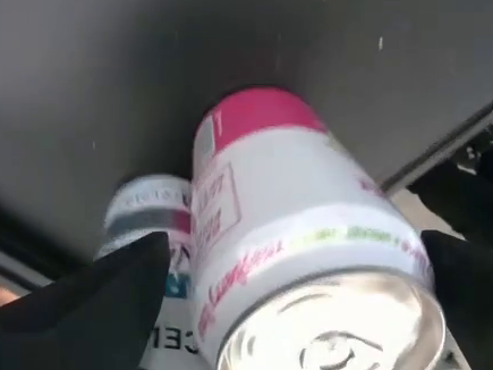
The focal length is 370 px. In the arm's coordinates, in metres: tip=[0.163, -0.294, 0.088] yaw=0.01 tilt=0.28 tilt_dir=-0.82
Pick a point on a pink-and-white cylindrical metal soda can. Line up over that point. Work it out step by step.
Pink-and-white cylindrical metal soda can: at (303, 249)
Going straight down, the gripper lands at: (293, 249)
Error right in the image: about -0.004 m
Error up in the image: about 0.020 m
Image right, in the arm's axes = (cos(yaw), sin(yaw)) = (cos(0.01), sin(0.01)) = (1.000, 0.010)
Image up, in the arm's axes = (-sin(yaw), cos(yaw)) = (-0.010, 1.000)
Move = error right * image right + error up * image up = -0.004 * (1.000, 0.010) + 0.020 * (-0.010, 1.000) = (-0.004, 0.020) m
Goal = tip + move = (0.163, -0.294) + (-0.004, 0.020) = (0.159, -0.274) m
Length of the move = sqrt((-0.004)^2 + 0.020^2) = 0.02040 m
Lined up before moving (within 0.02 m)? 0.02040 >= 0.02, so no
